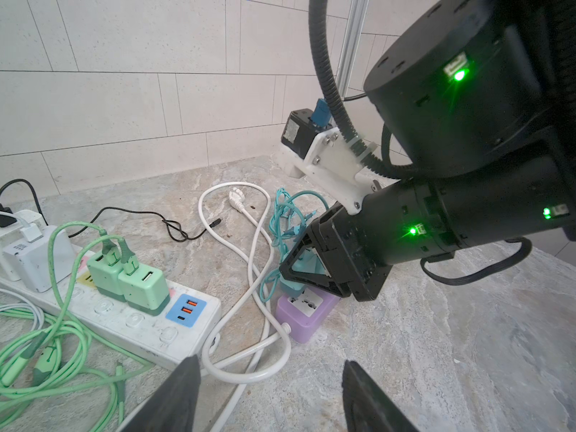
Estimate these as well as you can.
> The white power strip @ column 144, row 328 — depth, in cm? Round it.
About 24 cm.
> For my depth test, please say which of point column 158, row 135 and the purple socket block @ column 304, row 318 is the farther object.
Point column 158, row 135.
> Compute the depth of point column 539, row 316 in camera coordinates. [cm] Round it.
About 38 cm.
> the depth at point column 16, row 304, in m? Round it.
About 0.25 m.
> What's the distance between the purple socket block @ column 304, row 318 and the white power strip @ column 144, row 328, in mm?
About 172 mm.
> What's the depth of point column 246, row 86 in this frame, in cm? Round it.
About 64 cm.
